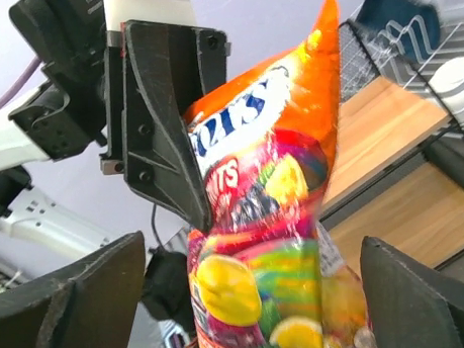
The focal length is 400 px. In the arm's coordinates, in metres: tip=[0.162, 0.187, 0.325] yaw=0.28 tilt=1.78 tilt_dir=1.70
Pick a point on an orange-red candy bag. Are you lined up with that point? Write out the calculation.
Orange-red candy bag: at (279, 301)
Spot straight below the gripper: (298, 290)
Offset right in the picture ≈ -0.012 m
Offset up in the picture ≈ 0.002 m
Picture right, in the arm's axes = (cos(yaw), sin(yaw)) = (cos(0.28), sin(0.28)) = (0.961, 0.276)
Picture up, in the arm's axes = (-sin(yaw), cos(yaw)) = (-0.276, 0.961)
Move = offset right × picture right + offset up × picture up = -0.012 × (0.961, 0.276) + 0.002 × (-0.276, 0.961) = (-0.012, -0.001) m
New position = tip + move = (0.162, 0.187) + (-0.012, -0.001) = (0.150, 0.186) m
Length of the move = √((-0.012)² + (-0.001)²) = 0.012 m
Lined up (within 0.02 m)? 0.012 < 0.02, so yes
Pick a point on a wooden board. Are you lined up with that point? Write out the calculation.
Wooden board: at (425, 215)
Spot straight below the gripper: (298, 290)
Offset right in the picture ≈ 0.048 m
Offset up in the picture ≈ 0.275 m
Picture right, in the arm's axes = (cos(yaw), sin(yaw)) = (cos(0.28), sin(0.28)) = (0.961, 0.276)
Picture up, in the arm's axes = (-sin(yaw), cos(yaw)) = (-0.276, 0.961)
Move = offset right × picture right + offset up × picture up = 0.048 × (0.961, 0.276) + 0.275 × (-0.276, 0.961) = (-0.030, 0.278) m
New position = tip + move = (0.162, 0.187) + (-0.030, 0.278) = (0.132, 0.465) m
Length of the move = √((-0.030)² + 0.278²) = 0.280 m
Lined up (within 0.02 m)? 0.280 ≥ 0.02, so no
